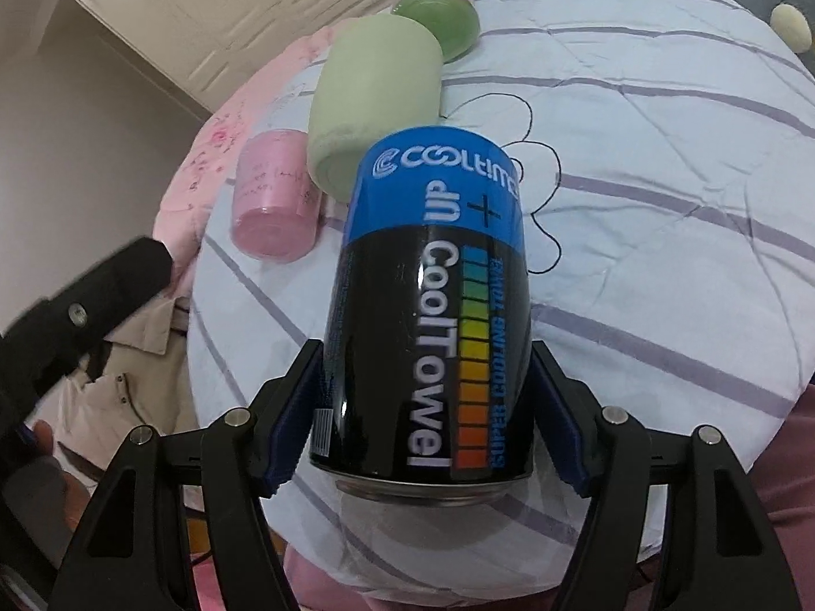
Query: Determine whether the can at (x=425, y=409) is narrower than 40 mm.
Result: Nope.
